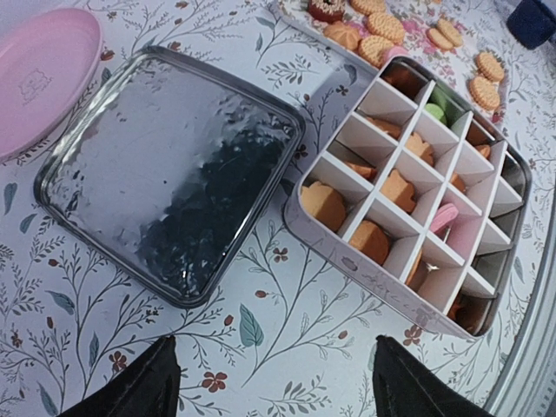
To push the lid located at (162, 175) toward the gripper, which side of it should your hand go on, right or left, as seen from the camera?
A) left
B) right
-> A) left
Would at least one of these be false in the camera view: 'the lid located at (162, 175) is right of the gripper', 'the gripper is left of the lid located at (162, 175)'?
A) no
B) yes
-> B) yes
If the goal is to get the flowered tray located at (423, 51) farther from the photo's vertical midline, should I tap its left or right side?
A) left
B) right
-> A) left
After spinning the image a half circle, would the pink plate located at (49, 56) lie left or right of centre?
A) left
B) right
-> B) right
